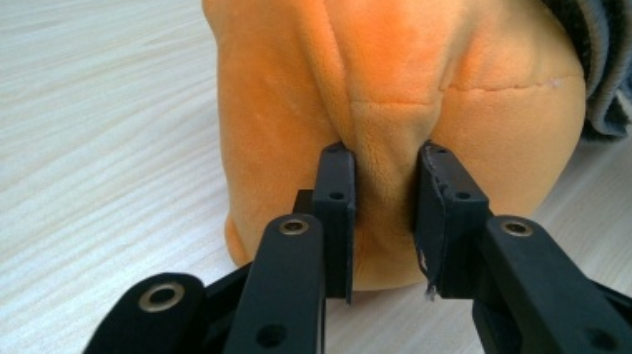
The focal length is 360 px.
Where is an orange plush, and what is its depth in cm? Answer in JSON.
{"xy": [390, 50], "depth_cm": 10.5}
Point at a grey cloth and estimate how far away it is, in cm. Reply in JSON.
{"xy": [626, 0], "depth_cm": 12.2}
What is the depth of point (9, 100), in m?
0.20
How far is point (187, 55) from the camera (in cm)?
23.2
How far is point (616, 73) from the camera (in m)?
0.14
